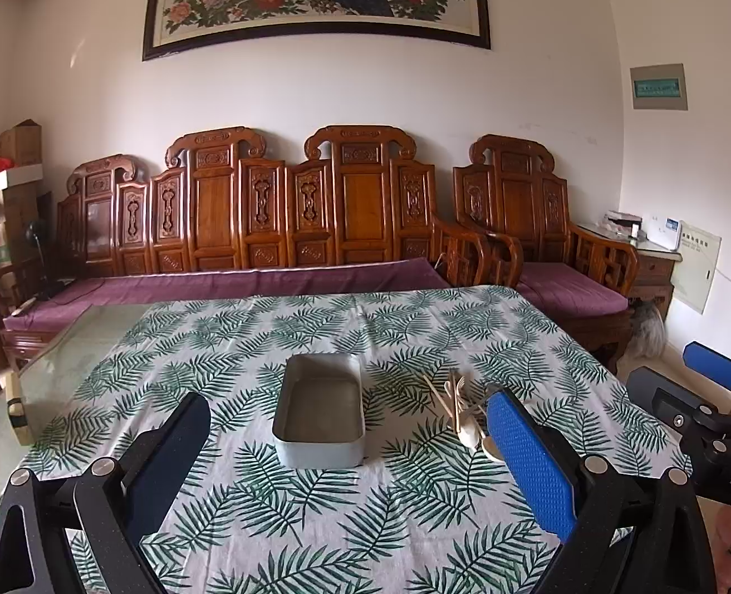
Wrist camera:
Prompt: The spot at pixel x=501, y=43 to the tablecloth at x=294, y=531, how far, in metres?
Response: Around 2.101 metres.

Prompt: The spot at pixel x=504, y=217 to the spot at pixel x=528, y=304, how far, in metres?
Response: Around 0.856 metres.

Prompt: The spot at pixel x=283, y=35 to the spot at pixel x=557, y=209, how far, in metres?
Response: Around 1.669 metres.

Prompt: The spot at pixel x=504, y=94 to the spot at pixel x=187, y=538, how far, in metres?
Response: Around 2.032 metres.

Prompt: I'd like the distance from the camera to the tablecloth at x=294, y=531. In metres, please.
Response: It's about 0.320 metres away.

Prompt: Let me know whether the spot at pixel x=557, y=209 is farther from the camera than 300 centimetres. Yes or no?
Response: No.

